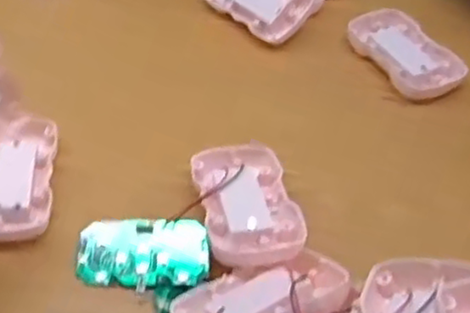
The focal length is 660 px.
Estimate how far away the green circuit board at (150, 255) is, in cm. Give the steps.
Edges: (75, 255), (210, 254)
Actual size ≈ 7.7 cm
Size in pixels = sqrt((210 - 75)^2 + (255 - 254)^2) = 135 px
Distance from the camera = focal length * actual size / size in pixels = 660 * 7.7 / 135 = 37.6 cm
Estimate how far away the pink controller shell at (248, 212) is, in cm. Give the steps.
Edges: (233, 145), (266, 266)
Actual size ≈ 7.5 cm
Size in pixels = sqrt((266 - 233)^2 + (266 - 145)^2) = 125 px
Distance from the camera = focal length * actual size / size in pixels = 660 * 7.5 / 125 = 39.6 cm
